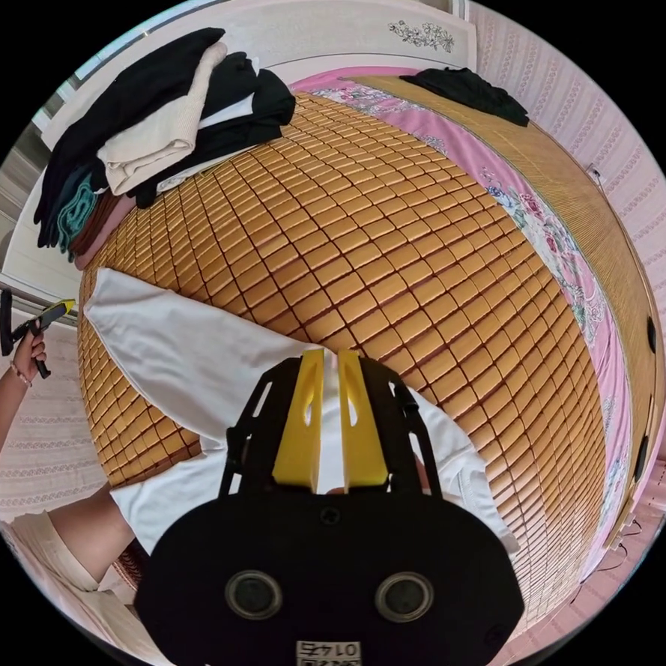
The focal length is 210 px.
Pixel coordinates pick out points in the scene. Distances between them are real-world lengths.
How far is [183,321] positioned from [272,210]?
17.5 cm

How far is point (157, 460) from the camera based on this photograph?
7.10 inches

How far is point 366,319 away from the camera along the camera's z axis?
0.662 ft

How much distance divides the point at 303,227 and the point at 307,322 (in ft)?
0.39

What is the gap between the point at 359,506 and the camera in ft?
0.14

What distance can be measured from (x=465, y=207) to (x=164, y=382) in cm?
44.3

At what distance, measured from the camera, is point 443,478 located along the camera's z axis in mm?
149

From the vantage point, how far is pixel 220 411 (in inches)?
7.25

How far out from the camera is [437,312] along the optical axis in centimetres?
19.7

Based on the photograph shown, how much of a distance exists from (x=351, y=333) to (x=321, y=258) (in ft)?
0.29

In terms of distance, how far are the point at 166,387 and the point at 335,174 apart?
34.9 centimetres

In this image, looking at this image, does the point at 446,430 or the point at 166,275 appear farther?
the point at 166,275

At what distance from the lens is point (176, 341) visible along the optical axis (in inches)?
8.15

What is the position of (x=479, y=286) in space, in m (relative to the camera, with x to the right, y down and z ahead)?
(0.162, -0.054, 0.200)

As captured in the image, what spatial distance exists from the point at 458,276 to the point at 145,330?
389 millimetres

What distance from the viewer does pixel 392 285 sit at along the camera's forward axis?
20.7cm

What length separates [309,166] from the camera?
261mm

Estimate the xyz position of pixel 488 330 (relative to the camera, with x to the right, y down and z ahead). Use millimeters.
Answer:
(165, -6, 190)

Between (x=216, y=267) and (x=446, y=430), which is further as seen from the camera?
(x=216, y=267)

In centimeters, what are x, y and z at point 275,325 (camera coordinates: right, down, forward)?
(-5.8, -0.8, 20.7)
